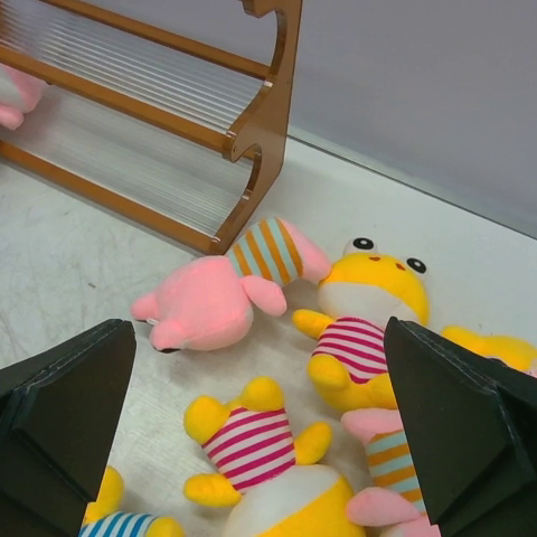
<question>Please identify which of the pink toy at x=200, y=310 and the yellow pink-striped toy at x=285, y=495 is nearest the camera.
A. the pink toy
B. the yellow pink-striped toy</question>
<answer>B</answer>
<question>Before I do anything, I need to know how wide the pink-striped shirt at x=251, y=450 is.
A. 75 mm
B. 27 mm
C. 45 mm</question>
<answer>A</answer>
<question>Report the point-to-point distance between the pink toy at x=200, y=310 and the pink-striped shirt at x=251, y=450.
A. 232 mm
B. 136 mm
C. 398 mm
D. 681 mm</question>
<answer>B</answer>
